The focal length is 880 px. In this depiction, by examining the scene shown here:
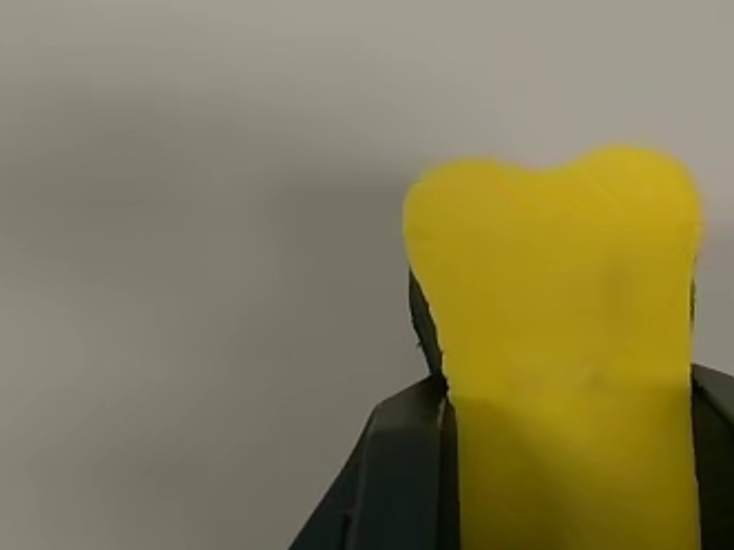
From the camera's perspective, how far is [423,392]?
0.090 metres

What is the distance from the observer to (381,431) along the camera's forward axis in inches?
3.17

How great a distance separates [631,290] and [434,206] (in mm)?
23

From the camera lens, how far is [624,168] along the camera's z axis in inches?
3.73

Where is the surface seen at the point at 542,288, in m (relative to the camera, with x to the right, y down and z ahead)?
(0.018, 0.001, 0.089)

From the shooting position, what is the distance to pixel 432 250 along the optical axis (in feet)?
0.304

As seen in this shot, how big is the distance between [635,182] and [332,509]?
49mm

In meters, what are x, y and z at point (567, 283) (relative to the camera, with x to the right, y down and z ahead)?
(0.021, 0.001, 0.089)

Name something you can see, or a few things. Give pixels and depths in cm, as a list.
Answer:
- yellow eraser (575, 460): 8.3 cm

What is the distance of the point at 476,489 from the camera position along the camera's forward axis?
83 mm

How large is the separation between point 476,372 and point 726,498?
2.7cm

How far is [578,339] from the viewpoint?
87 mm

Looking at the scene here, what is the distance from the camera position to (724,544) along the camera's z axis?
73 mm

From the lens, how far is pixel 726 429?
0.249 ft
